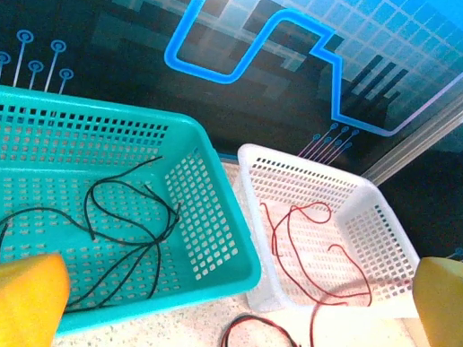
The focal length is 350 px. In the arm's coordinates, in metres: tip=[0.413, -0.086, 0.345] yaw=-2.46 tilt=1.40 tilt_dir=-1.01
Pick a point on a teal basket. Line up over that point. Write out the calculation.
Teal basket: pixel (25, 148)
Spot straight below the gripper: below the picture
Offset right in the picture ≈ -0.124 m
Offset up in the picture ≈ 0.273 m
Picture right, in the arm's axes = (cos(yaw), sin(yaw)) = (cos(-2.46), sin(-2.46)) = (-0.777, -0.630)
Picture up, in the arm's axes = (-sin(yaw), cos(yaw)) = (0.630, -0.777)
Move = offset right * picture right + offset up * picture up = -0.124 * (-0.777, -0.630) + 0.273 * (0.630, -0.777) = (0.268, -0.134) m
Goal = tip + move = (0.413, -0.086) + (0.268, -0.134) = (0.681, -0.220) m
Distance to move = sqrt(0.268^2 + (-0.134)^2) = 0.300 m
Lined up before moving (within 0.02 m)? 0.300 >= 0.02, so no
